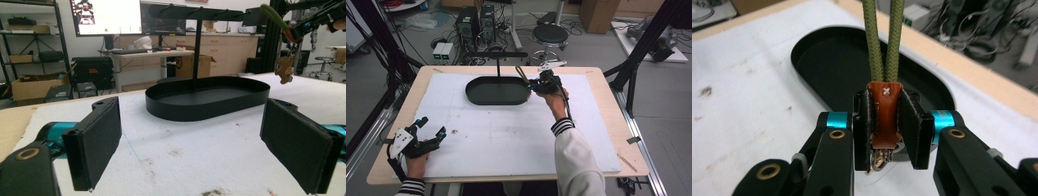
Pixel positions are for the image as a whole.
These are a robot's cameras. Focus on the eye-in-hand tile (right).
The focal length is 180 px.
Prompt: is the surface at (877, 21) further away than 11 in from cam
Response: yes

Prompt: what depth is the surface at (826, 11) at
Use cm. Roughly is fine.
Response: It's roughly 46 cm from the lens.

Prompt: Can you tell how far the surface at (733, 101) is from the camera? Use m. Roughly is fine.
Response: 0.29 m.

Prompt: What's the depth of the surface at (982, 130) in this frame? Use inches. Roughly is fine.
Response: Looks like 10 in.

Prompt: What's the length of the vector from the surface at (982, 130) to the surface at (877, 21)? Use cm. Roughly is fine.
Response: The distance is about 33 cm.

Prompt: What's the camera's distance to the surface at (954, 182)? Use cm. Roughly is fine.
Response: Estimated at 6 cm.

